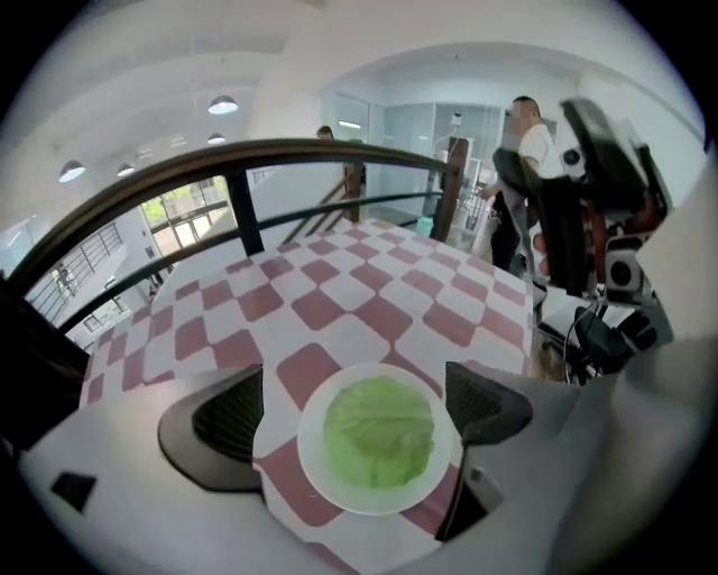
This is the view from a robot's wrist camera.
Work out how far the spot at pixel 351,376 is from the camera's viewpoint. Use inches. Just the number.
7.2
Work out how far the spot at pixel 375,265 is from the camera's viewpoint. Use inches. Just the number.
15.2
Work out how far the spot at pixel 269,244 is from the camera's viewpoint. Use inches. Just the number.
72.0
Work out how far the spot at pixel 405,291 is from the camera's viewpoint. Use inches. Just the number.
12.5
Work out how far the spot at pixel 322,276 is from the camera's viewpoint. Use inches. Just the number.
13.5
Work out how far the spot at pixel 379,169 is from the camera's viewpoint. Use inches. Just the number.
149.3
